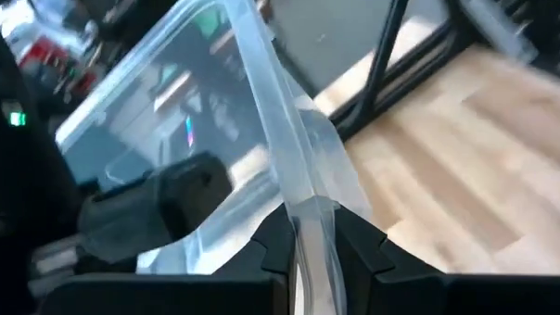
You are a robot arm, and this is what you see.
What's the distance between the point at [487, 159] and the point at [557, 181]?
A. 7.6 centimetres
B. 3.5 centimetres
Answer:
A. 7.6 centimetres
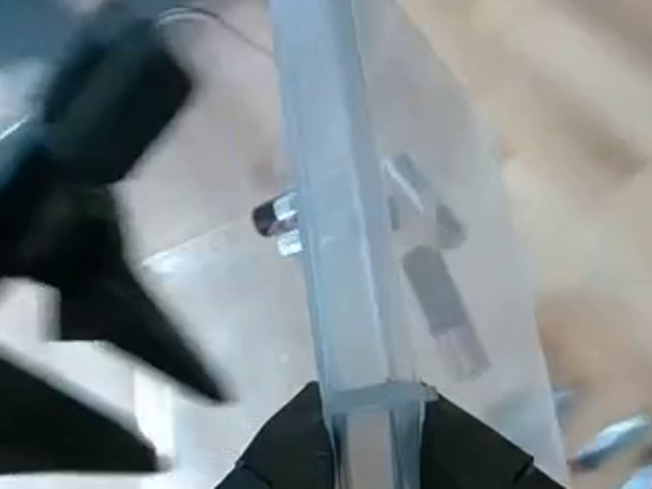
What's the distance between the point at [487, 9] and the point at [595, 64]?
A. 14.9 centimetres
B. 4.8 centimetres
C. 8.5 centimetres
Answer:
C. 8.5 centimetres
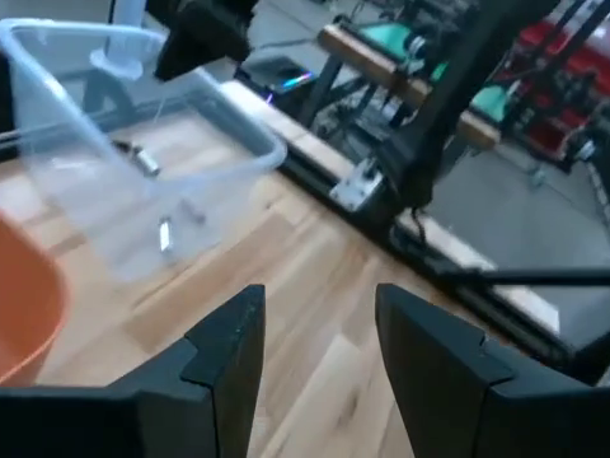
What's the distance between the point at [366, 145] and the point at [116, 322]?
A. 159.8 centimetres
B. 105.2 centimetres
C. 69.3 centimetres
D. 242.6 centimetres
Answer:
D. 242.6 centimetres
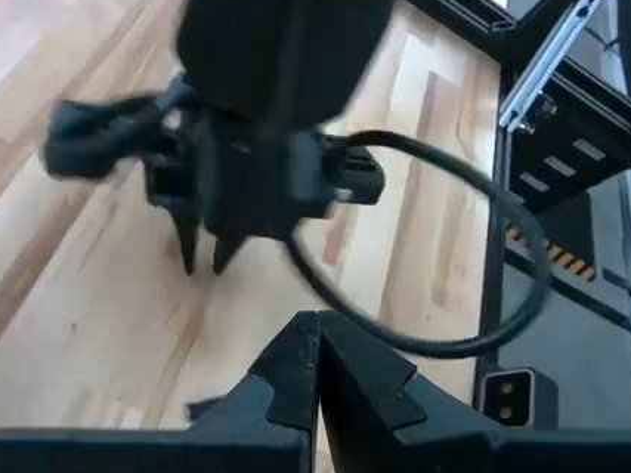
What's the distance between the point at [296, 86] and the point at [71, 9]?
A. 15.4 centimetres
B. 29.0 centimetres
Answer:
B. 29.0 centimetres
